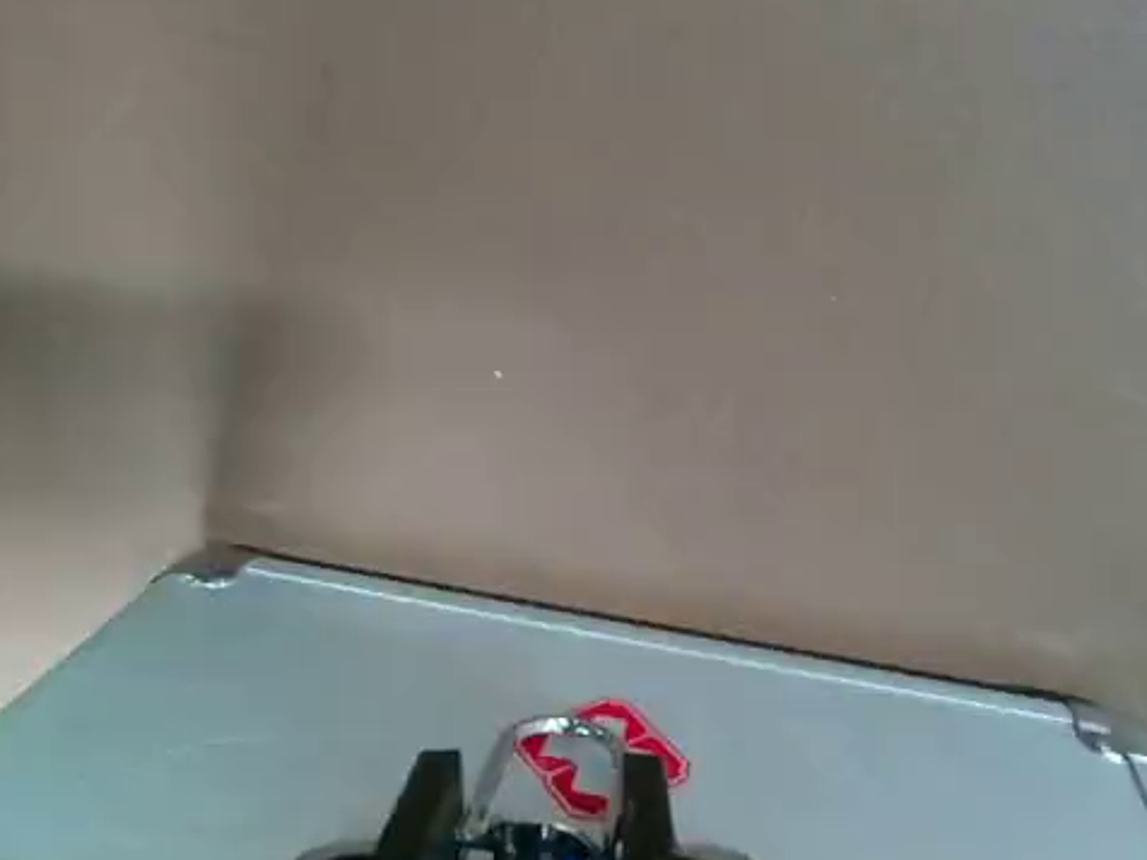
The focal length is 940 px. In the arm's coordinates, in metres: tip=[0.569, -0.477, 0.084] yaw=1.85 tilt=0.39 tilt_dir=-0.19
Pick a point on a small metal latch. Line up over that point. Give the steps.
Small metal latch: pixel (540, 805)
Where the gripper would land: (545, 802)
Offset right in the picture: about -0.006 m
Offset up in the picture: about -0.016 m
Picture right, in the arm's axes = (cos(yaw), sin(yaw)) = (cos(1.85), sin(1.85)) = (-0.276, 0.961)
Picture up, in the arm's axes = (-sin(yaw), cos(yaw)) = (-0.961, -0.276)
Move = offset right * picture right + offset up * picture up = -0.006 * (-0.276, 0.961) + (-0.016) * (-0.961, -0.276) = (0.017, -0.001) m
Target = tip + move = (0.569, -0.477) + (0.017, -0.001) = (0.586, -0.478) m
Distance to move = sqrt(0.017^2 + (-0.001)^2) = 0.017 m
Lined up before the move (within 0.02 m)? 0.017 < 0.02, so yes
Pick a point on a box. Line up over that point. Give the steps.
Box: pixel (832, 752)
Where the gripper would land: (545, 802)
Offset right in the picture: about 0.050 m
Offset up in the picture: about -0.024 m (as if seen from straight overhead; perspective puts the point's pixel above the landing spot)
Picture right, in the arm's axes = (cos(yaw), sin(yaw)) = (cos(1.85), sin(1.85)) = (-0.276, 0.961)
Picture up, in the arm's axes = (-sin(yaw), cos(yaw)) = (-0.961, -0.276)
Move = offset right * picture right + offset up * picture up = 0.050 * (-0.276, 0.961) + (-0.024) * (-0.961, -0.276) = (0.009, 0.055) m
Target = tip + move = (0.569, -0.477) + (0.009, 0.055) = (0.578, -0.422) m
Distance to move = sqrt(0.009^2 + 0.055^2) = 0.056 m
Lined up before the move (within 0.02 m)? 0.056 >= 0.02, so no
